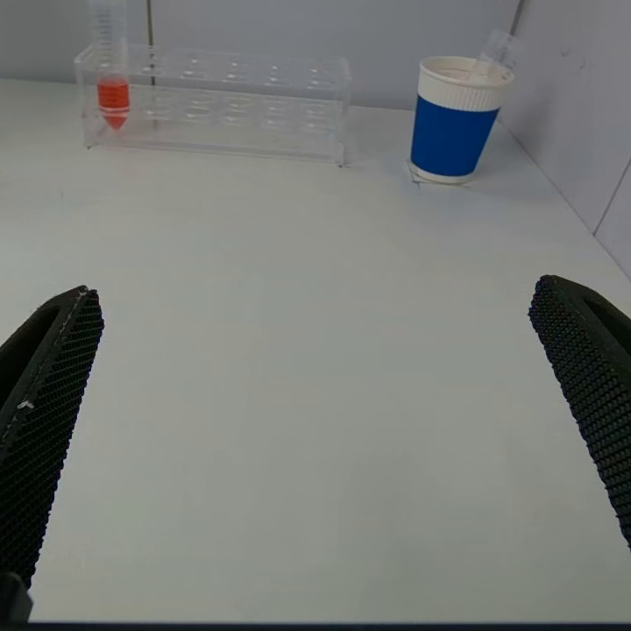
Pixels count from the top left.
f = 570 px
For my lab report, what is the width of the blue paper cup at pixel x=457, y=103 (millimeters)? 64
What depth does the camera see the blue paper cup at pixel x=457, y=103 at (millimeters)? 457
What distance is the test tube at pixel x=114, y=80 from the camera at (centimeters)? 49.9
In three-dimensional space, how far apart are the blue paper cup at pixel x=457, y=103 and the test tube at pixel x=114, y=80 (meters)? 0.293
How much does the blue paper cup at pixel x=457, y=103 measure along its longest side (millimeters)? 110
